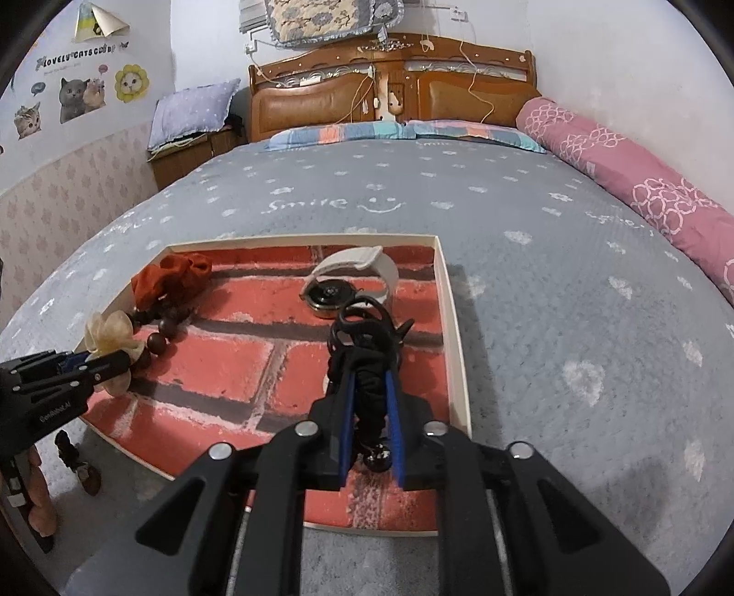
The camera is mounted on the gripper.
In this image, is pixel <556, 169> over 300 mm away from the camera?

Yes.

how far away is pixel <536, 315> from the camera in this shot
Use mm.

212

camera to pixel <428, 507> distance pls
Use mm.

112

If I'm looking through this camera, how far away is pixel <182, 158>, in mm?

1327

